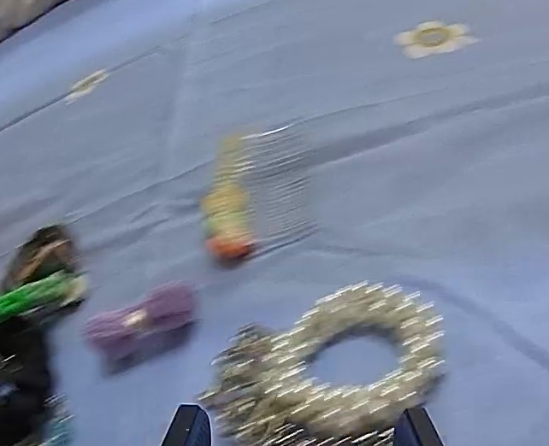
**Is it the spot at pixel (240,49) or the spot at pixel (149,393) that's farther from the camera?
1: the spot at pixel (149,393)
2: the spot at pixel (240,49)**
2

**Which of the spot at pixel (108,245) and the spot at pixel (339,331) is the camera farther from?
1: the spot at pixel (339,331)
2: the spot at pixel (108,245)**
2

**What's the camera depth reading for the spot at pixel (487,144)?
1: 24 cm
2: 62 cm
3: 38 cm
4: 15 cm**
1

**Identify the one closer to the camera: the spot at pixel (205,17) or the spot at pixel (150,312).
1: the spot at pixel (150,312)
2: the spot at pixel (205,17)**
1

